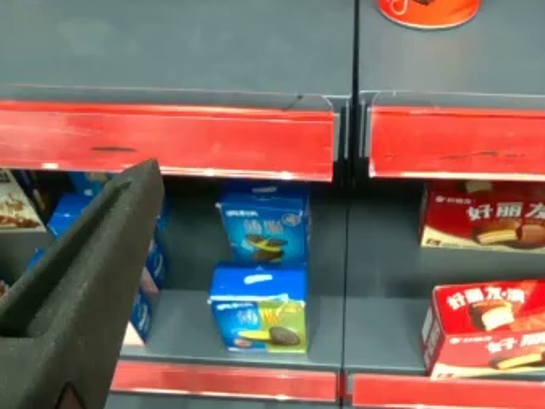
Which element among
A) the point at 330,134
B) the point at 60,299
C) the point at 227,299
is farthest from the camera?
the point at 227,299

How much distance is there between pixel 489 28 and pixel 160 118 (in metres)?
0.23

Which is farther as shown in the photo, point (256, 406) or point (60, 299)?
point (256, 406)

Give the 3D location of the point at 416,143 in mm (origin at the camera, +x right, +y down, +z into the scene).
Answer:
(92, -38, 326)

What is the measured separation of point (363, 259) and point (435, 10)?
362 mm

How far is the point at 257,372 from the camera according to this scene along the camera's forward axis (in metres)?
0.58

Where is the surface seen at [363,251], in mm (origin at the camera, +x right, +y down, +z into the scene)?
(115, 58, 649)

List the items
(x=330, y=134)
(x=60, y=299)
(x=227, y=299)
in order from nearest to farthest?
(x=60, y=299), (x=330, y=134), (x=227, y=299)

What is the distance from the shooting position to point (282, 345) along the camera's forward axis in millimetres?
574

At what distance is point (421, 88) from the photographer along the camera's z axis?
1.045 ft

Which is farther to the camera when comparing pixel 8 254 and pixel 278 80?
pixel 8 254

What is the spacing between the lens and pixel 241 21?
35.8cm

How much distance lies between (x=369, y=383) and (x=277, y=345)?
0.357ft

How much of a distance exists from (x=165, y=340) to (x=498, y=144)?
1.386 ft

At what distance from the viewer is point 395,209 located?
676mm

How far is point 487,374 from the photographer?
1.788ft

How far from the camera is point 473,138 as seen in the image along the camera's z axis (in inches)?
12.56

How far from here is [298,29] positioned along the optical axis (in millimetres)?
350

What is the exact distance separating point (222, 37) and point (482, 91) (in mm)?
169

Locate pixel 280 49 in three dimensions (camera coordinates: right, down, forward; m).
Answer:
(0.007, -0.099, 0.340)

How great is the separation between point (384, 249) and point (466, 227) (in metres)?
0.10

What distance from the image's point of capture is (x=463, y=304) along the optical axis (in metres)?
0.48

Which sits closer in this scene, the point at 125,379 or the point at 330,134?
the point at 330,134
